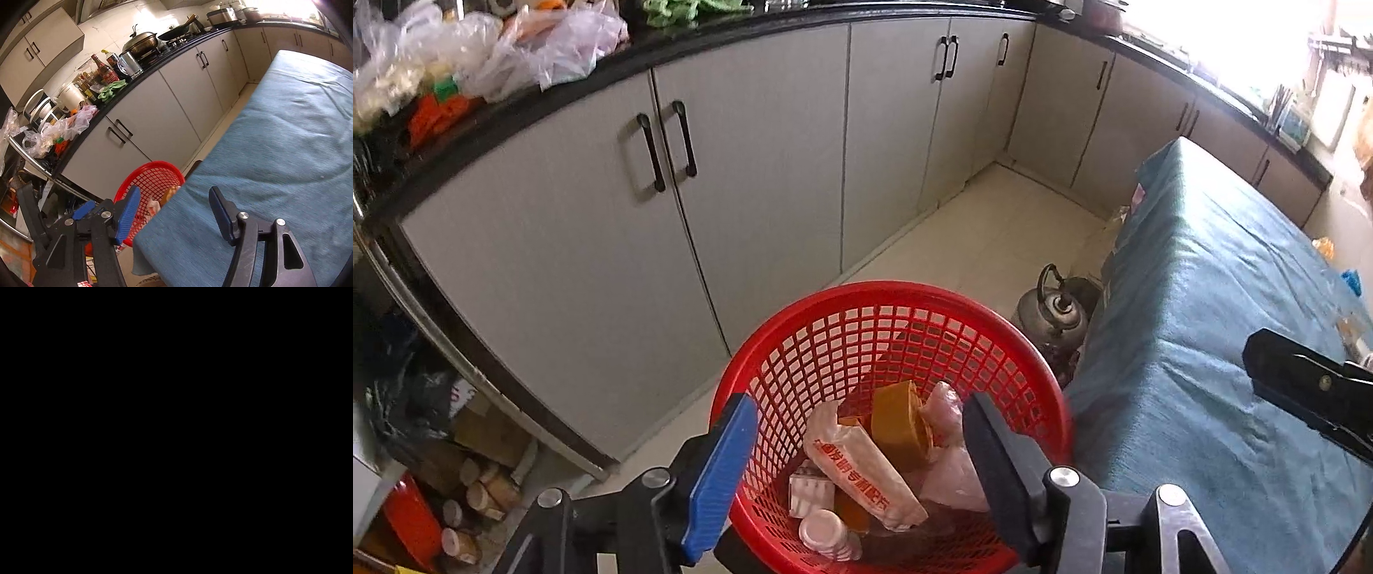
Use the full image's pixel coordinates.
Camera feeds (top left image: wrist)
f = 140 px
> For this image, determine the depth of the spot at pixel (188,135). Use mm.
Roughly 1005 mm.
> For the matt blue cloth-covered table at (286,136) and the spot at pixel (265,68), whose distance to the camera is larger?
The spot at pixel (265,68), I'd say.
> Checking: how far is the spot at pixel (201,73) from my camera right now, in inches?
Its depth is about 34.2 in.
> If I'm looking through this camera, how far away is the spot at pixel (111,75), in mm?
Its depth is about 671 mm.
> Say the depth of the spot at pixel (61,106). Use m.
Somewhere near 0.682 m.
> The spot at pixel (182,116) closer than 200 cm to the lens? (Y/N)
Y
